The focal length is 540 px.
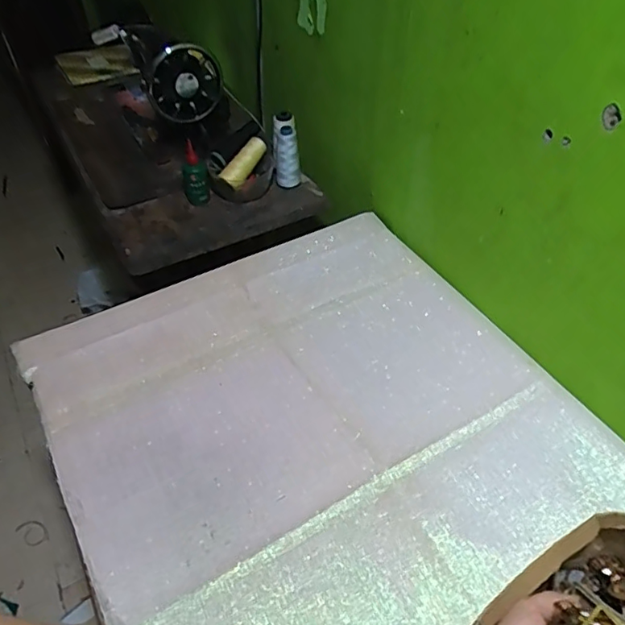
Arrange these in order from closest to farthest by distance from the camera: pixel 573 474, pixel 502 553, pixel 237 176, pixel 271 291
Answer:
pixel 502 553 → pixel 573 474 → pixel 271 291 → pixel 237 176

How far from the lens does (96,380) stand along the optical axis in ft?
2.398

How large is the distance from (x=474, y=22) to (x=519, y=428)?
497 mm

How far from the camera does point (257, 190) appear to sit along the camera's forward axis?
1.030 metres

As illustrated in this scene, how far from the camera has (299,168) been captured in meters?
1.038

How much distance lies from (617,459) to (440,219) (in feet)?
1.377

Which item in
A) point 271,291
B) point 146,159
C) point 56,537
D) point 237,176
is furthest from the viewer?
point 56,537

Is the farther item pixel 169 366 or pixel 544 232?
pixel 169 366

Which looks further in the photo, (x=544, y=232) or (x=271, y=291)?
(x=271, y=291)

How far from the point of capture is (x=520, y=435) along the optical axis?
66.1cm

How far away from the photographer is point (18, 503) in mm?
1358

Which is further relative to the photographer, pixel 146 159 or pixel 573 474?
pixel 146 159

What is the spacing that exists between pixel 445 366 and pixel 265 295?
29.1 centimetres

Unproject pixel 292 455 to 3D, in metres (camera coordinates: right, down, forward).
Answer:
(-0.024, 0.171, 0.645)

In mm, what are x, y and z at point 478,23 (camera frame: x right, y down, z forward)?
(199, -347, 647)

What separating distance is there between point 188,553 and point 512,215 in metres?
0.562

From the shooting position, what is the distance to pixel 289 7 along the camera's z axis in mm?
1065

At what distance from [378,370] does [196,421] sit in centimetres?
25.1

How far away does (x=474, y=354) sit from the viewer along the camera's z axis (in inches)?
29.91

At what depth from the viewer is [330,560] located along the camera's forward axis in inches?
22.15

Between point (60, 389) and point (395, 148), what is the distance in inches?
25.16

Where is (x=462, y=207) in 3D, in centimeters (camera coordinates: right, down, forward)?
(22.0, -15.4, 78.8)

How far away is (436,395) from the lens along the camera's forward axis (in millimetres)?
711
